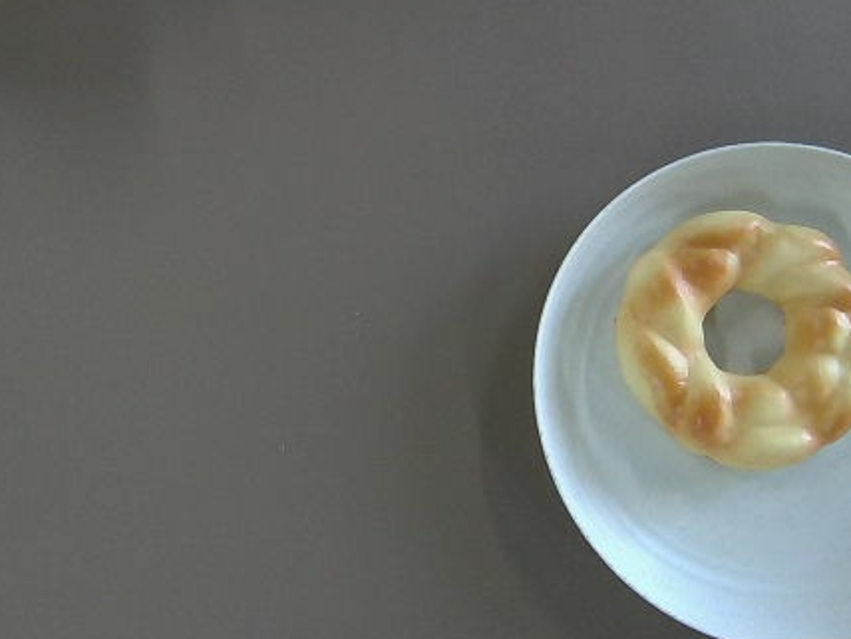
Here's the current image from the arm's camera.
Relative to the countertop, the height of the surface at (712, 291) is 2.4 centimetres.
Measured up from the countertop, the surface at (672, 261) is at 2.5 centimetres.
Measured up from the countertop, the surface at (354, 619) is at 0.0 centimetres.
